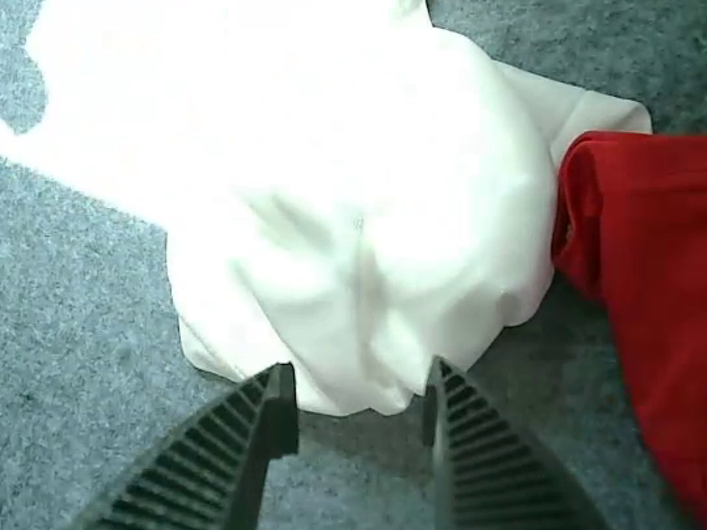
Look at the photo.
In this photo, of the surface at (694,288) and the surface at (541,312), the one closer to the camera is the surface at (694,288).
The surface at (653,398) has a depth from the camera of 198 mm.
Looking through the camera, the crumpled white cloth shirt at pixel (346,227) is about 186 mm away.
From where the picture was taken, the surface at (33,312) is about 295 mm away.
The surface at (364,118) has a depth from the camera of 209 mm.
